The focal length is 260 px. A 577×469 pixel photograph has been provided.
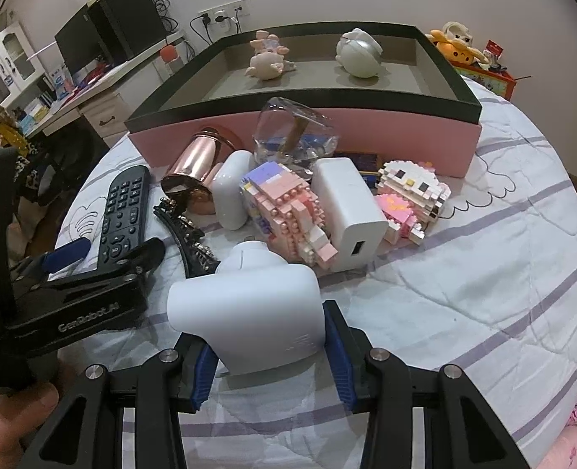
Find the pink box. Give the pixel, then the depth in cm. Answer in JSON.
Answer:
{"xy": [409, 135], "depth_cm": 14.3}

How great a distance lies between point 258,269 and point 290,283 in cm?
1.3

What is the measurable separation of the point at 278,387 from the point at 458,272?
112 mm

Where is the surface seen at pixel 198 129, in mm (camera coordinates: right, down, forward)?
(-68, -81, 179)

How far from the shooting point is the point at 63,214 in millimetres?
1402

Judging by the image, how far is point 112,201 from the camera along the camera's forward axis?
0.611 feet

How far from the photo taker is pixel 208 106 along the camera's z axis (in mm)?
161

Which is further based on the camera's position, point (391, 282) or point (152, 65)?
point (152, 65)

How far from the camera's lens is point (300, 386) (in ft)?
0.345

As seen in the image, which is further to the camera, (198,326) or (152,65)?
(152,65)

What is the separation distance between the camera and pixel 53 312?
7.7 centimetres

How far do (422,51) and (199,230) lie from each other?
12.04 inches

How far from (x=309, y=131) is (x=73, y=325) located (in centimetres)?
16.1

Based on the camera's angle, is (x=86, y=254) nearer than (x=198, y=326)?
No

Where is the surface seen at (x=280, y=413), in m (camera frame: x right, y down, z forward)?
(-0.002, 0.083, 0.099)

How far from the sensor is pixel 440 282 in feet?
0.392

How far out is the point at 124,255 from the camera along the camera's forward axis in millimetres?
138

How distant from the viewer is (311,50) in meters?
0.292
